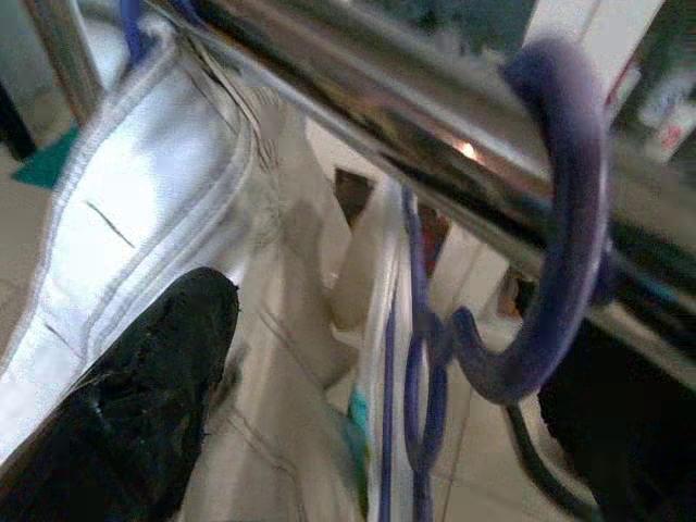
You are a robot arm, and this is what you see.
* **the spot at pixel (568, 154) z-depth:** 65 millimetres
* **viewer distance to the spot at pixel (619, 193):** 63 millimetres
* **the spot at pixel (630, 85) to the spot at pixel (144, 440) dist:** 748 millimetres
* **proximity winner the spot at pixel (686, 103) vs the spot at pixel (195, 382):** the spot at pixel (195, 382)
